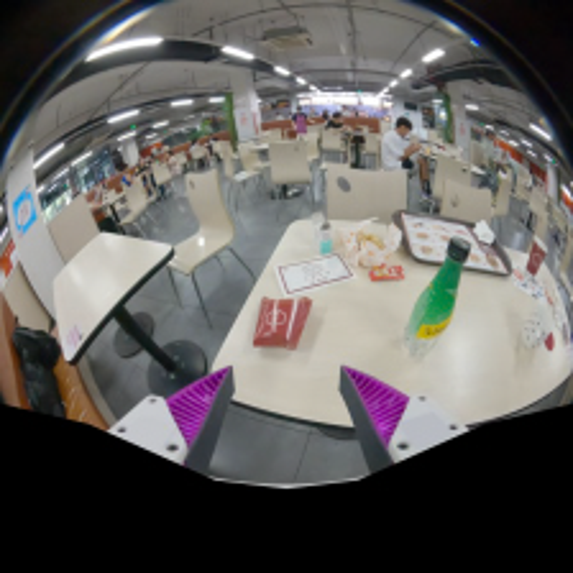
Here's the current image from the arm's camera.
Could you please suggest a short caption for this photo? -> Gripper at a cluttered food court table
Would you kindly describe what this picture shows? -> A fisheye view shows a gripper in front of a pale table with a bottle, a tray and food packaging, in a large dining hall with people seated in the background.
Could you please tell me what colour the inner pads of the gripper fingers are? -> Purple
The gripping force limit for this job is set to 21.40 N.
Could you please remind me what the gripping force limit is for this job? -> The gripping force limit is 21.40 N.
How much distance separates the camera from the red packet at (282,321)? -> 14.9 inches
How wide must the gripper open to fit around the red packet at (282,321)? -> 3.4 inches
